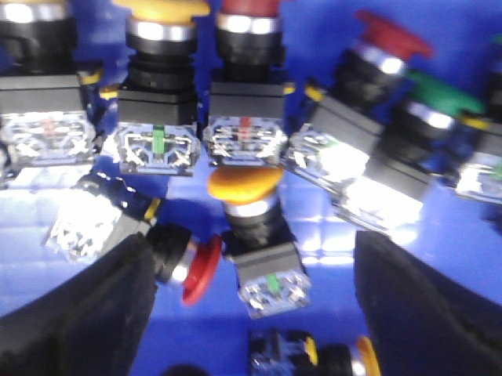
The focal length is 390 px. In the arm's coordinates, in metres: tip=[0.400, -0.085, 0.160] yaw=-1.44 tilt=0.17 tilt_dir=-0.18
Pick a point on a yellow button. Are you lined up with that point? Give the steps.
Yellow button: at (244, 182)
Going straight down, the gripper lands at: (240, 217)
Gap right in the picture ≈ 0.000 m
Gap up in the picture ≈ 0.018 m
Picture right, in the arm's axes = (cos(yaw), sin(yaw)) = (cos(-1.44), sin(-1.44)) = (0.130, -0.991)
Picture up, in the arm's axes = (-sin(yaw), cos(yaw)) = (0.991, 0.130)
Move = gap right · picture right + gap up · picture up = 0.000 · (0.130, -0.991) + 0.018 · (0.991, 0.130) = (0.018, 0.002) m
New position = tip + move = (0.400, -0.085) + (0.018, 0.002) = (0.418, -0.083) m
Length of the move = √(0.018² + 0.002²) = 0.018 m
Lined up (within 0.02 m)? 0.018 < 0.02, so yes
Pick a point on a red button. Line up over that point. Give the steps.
Red button: at (202, 270)
Going straight down, the gripper lands at: (240, 217)
Gap right in the picture ≈ -0.018 m
Gap up in the picture ≈ -0.028 m
Picture right, in the arm's axes = (cos(yaw), sin(yaw)) = (cos(-1.44), sin(-1.44)) = (0.130, -0.991)
Picture up, in the arm's axes = (-sin(yaw), cos(yaw)) = (0.991, 0.130)
Move = gap right · picture right + gap up · picture up = -0.018 · (0.130, -0.991) + (-0.028) · (0.991, 0.130) = (-0.030, 0.014) m
New position = tip + move = (0.400, -0.085) + (-0.030, 0.014) = (0.370, -0.071) m
Length of the move = √((-0.030)² + 0.014²) = 0.033 m
Lined up to begin with (within 0.02 m)? 0.033 ≥ 0.02, so no
